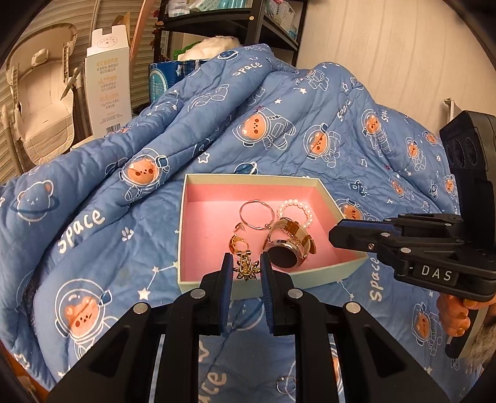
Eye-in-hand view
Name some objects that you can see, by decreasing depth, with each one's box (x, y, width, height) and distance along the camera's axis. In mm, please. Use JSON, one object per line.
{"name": "blue box", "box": [149, 60, 58, 43], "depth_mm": 374}
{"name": "pearl bracelet", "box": [278, 199, 35, 29], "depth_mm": 295}
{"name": "pink box", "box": [178, 174, 189, 126], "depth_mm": 271}
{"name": "wristwatch", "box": [263, 217, 53, 52], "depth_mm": 192}

